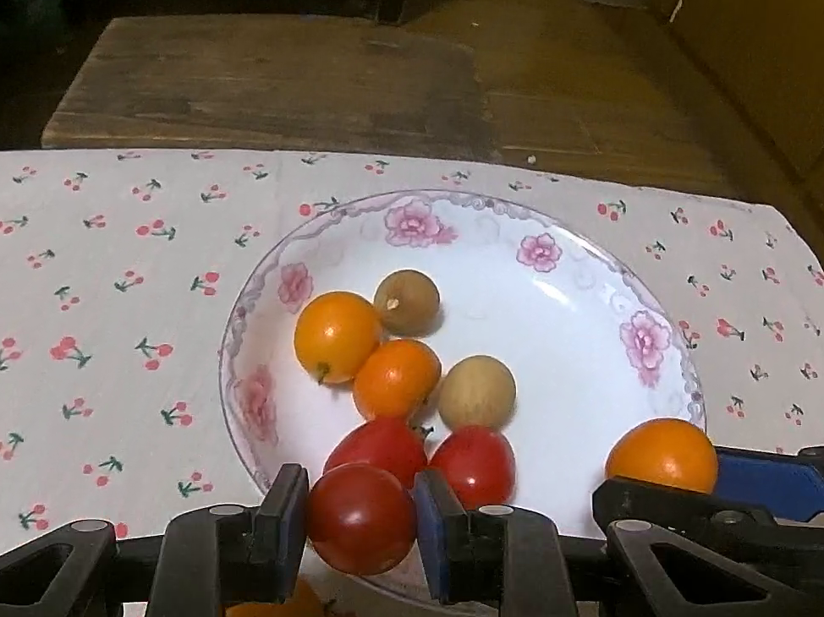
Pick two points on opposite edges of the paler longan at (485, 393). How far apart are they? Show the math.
Real span ≈ 3.0 cm
Endpoints: (436, 393), (516, 393)
Span in the image = 516 − 436 = 80 px
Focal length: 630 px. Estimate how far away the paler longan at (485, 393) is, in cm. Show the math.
Distance = focal length × real span / span in the image = 630 × 3.0 / 80 = 23.6 cm
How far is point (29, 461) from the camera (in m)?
0.211
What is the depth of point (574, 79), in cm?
93.3
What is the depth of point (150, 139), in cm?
33.2
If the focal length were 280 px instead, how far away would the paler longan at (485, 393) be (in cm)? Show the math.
Distance = focal length × real span / span in the image = 280 × 3.0 / 80 = 10.5 cm
